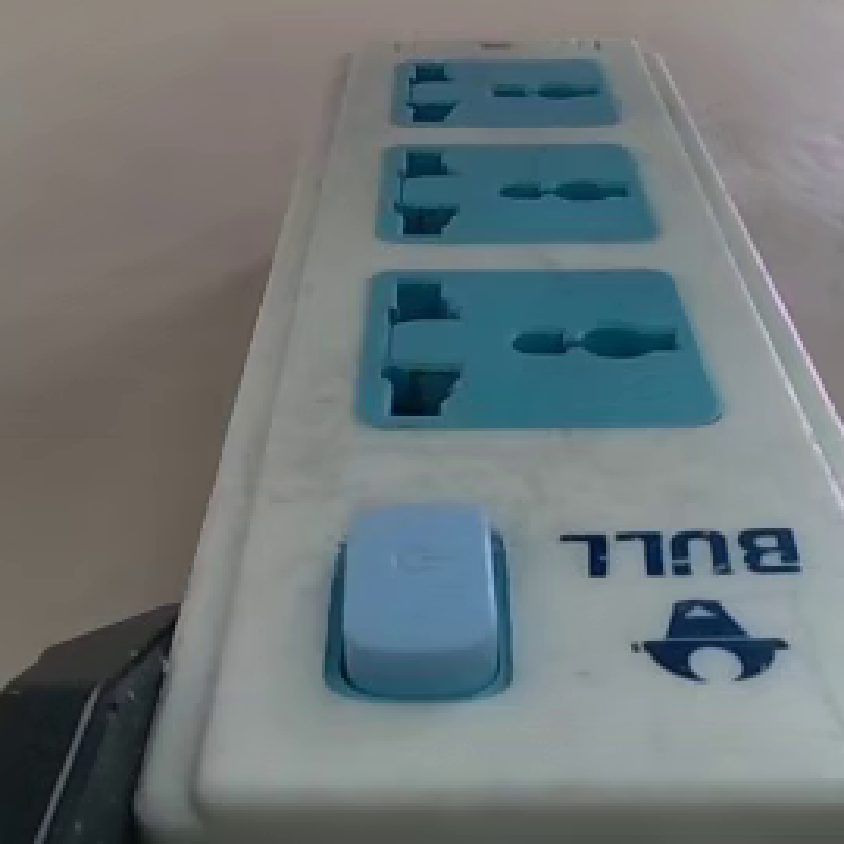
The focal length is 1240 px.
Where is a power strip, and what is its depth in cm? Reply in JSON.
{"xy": [570, 717], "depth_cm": 8.1}
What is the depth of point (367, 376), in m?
0.117
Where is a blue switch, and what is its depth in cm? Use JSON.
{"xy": [417, 576], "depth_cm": 8.6}
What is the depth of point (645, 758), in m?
0.078
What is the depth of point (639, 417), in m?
0.110
